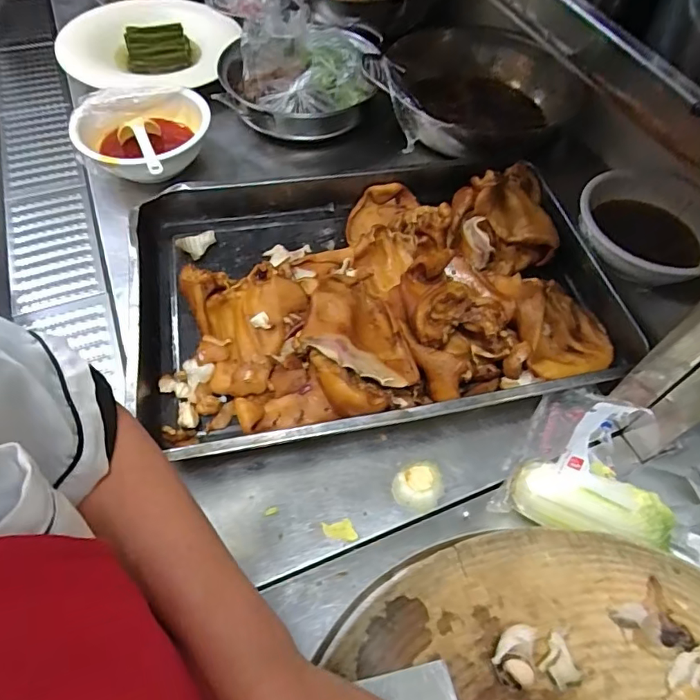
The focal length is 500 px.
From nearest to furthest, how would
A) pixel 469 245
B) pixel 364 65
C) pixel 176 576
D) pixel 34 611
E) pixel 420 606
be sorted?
pixel 34 611 < pixel 176 576 < pixel 420 606 < pixel 469 245 < pixel 364 65

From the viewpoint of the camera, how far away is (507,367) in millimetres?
581

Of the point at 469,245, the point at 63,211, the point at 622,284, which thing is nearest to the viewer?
the point at 469,245

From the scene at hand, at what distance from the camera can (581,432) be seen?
19.33 inches

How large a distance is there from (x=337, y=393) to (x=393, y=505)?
13.0cm

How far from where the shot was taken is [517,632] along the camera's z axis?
37.2 cm

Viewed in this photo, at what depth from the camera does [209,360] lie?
589 mm

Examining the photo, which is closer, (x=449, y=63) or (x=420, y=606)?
(x=420, y=606)

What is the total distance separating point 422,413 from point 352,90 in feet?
1.924

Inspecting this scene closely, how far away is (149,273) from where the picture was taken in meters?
0.700

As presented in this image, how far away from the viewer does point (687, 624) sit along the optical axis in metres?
0.393

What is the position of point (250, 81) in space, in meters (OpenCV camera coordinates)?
(-0.175, -0.472, 0.888)

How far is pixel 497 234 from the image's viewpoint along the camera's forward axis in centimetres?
69.8

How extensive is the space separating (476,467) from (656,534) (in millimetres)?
176

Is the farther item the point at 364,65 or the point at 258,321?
the point at 364,65

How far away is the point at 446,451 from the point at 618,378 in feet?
0.680

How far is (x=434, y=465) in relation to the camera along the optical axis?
21.11 inches

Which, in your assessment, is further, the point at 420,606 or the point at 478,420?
the point at 478,420

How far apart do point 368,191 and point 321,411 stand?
359mm

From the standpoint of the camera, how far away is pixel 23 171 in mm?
2273

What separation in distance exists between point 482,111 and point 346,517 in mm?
672

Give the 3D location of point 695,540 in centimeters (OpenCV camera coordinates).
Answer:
(34.8, 19.2, 50.9)

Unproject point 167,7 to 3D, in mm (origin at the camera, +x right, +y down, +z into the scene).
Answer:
(-375, -702, 1034)
